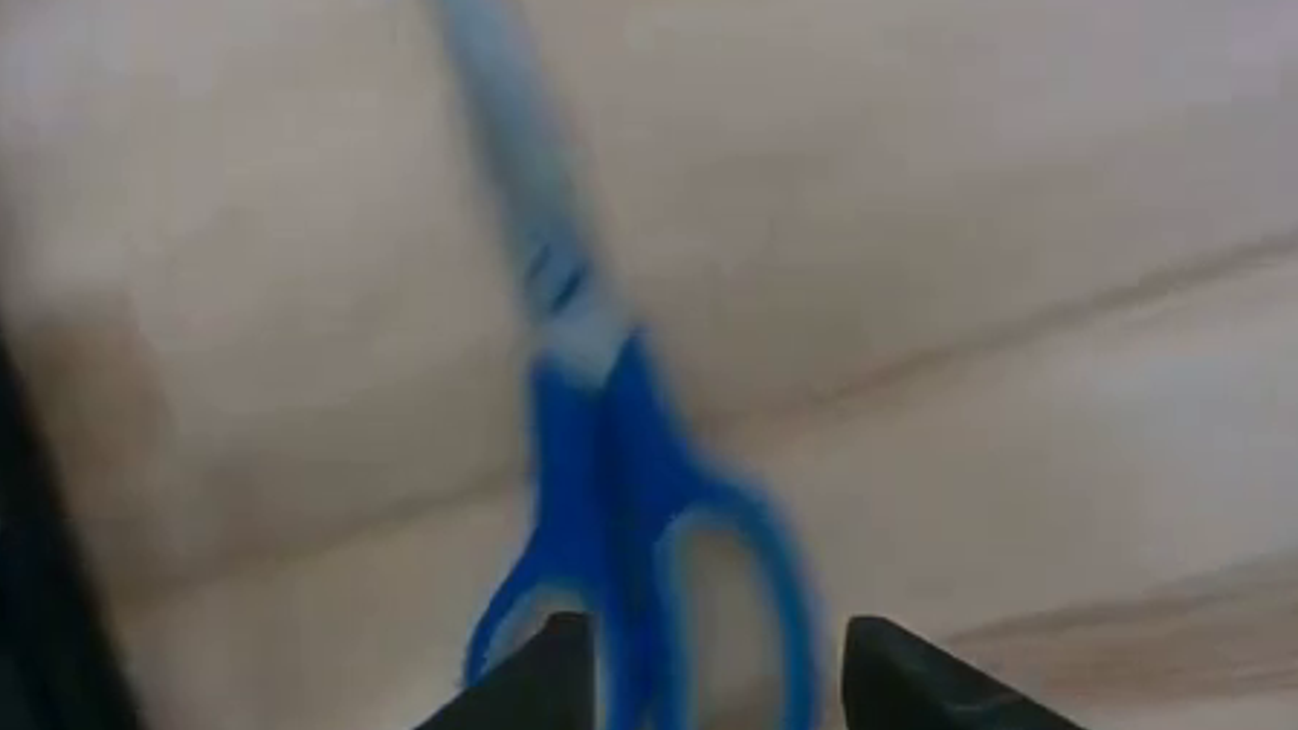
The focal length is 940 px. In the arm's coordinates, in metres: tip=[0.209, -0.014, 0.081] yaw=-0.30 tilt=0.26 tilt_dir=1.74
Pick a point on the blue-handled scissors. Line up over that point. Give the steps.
Blue-handled scissors: pixel (627, 514)
Going straight down, the gripper lands at: (736, 535)
Error right in the image ≈ -0.022 m
Error up in the image ≈ 0.006 m
Image right, in the arm's axes = (cos(yaw), sin(yaw)) = (cos(-0.30), sin(-0.30)) = (0.955, -0.296)
Image up, in the arm's axes = (-sin(yaw), cos(yaw)) = (0.296, 0.955)
Move = error right × image right + error up × image up = -0.022 × (0.955, -0.296) + 0.006 × (0.296, 0.955) = (-0.019, 0.012) m
Goal = tip + move = (0.209, -0.014) + (-0.019, 0.012) = (0.190, -0.002) m
Length of the move = √((-0.019)² + 0.012²) = 0.022 m
Lined up to begin with (within 0.02 m)? 0.022 ≥ 0.02, so no
